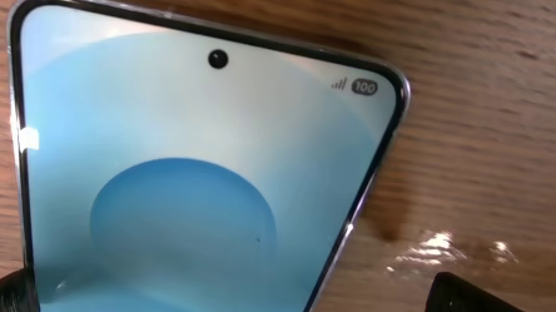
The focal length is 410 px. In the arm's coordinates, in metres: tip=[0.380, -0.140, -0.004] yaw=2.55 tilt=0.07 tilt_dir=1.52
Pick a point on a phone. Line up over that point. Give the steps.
Phone: pixel (203, 129)
Spot straight below the gripper: (234, 281)
Error right in the picture ≈ -0.006 m
Error up in the picture ≈ 0.041 m
Picture right, in the arm's axes = (cos(yaw), sin(yaw)) = (cos(2.55), sin(2.55)) = (-0.830, 0.558)
Picture up, in the arm's axes = (-sin(yaw), cos(yaw)) = (-0.558, -0.830)
Move = error right * picture right + error up * picture up = -0.006 * (-0.830, 0.558) + 0.041 * (-0.558, -0.830) = (-0.018, -0.037) m
Goal = tip + move = (0.380, -0.140) + (-0.018, -0.037) = (0.362, -0.177) m
Length of the move = sqrt((-0.018)^2 + (-0.037)^2) = 0.041 m
Lined up to begin with (within 0.02 m)? 0.041 >= 0.02, so no
